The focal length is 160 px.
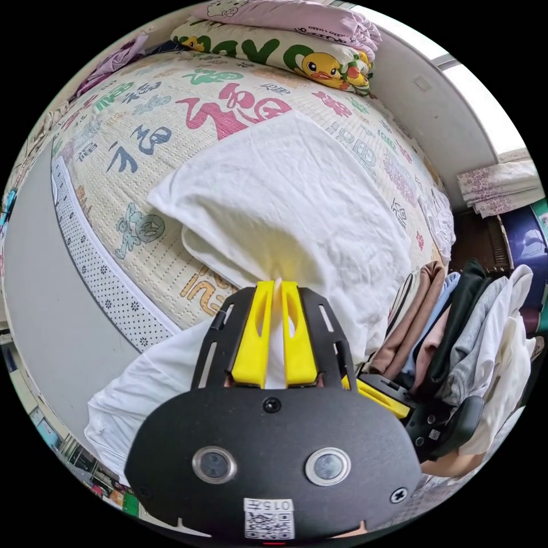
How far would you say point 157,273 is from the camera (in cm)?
13.8

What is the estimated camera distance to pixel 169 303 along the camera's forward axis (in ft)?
0.463

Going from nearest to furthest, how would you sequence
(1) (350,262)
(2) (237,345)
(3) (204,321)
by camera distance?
(2) (237,345) → (3) (204,321) → (1) (350,262)

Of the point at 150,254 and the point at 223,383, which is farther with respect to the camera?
the point at 150,254

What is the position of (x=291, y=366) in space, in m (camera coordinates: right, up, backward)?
(0.007, -0.038, -0.064)

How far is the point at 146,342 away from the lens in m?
0.128

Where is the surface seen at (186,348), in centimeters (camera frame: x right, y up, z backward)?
(-9.1, -7.0, -13.9)

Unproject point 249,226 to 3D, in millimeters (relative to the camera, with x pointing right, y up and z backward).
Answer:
(-25, 50, -145)

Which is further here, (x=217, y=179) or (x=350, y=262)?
(x=350, y=262)

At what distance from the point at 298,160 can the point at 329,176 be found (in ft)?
0.163

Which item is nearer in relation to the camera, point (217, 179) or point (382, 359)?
point (217, 179)

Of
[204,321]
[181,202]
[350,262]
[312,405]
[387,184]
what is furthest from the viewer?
[387,184]

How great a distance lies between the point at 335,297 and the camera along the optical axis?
0.587 feet

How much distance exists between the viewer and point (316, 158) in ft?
0.579

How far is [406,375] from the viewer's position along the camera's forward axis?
16.5cm

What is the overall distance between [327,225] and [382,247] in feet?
0.365

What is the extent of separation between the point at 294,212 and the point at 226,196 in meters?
0.068

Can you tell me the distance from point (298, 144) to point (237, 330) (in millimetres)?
230

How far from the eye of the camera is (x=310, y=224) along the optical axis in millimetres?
154

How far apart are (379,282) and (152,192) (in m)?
0.297

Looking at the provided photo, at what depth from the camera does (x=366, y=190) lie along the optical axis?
21.1 centimetres

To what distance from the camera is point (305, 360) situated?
66 mm

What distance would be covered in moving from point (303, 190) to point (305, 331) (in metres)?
0.146
